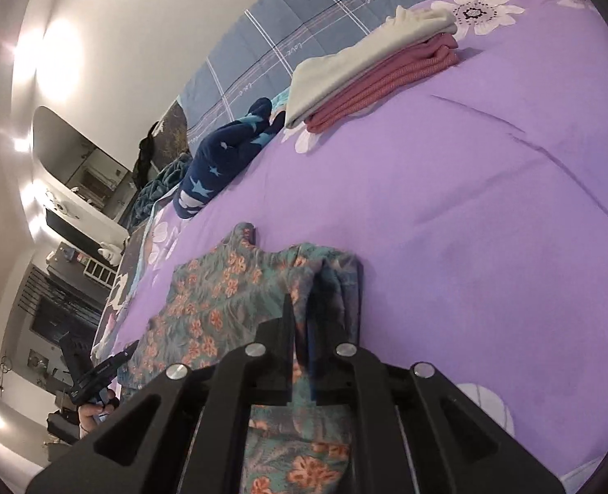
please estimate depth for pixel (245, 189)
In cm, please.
34.4 cm
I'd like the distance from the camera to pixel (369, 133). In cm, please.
19.6 cm
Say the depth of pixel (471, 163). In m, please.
0.111 m
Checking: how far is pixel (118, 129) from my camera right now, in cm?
135.1 cm
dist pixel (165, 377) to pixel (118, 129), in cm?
206.4 cm
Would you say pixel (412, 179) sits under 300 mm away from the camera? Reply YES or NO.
YES
